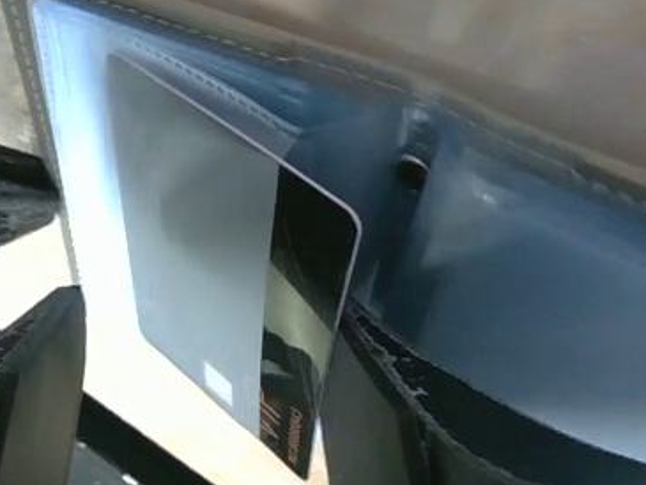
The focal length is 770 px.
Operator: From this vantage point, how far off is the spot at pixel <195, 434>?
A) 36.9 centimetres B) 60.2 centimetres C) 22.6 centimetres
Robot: C
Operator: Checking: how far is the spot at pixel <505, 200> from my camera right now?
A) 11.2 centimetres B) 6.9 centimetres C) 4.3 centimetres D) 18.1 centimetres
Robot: A
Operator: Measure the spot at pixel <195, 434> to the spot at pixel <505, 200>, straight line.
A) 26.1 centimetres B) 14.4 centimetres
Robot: B
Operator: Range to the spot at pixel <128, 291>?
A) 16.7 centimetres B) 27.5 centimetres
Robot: A
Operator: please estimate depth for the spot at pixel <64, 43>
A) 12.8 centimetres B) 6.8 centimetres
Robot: A
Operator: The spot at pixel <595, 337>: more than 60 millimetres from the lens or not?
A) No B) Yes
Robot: B
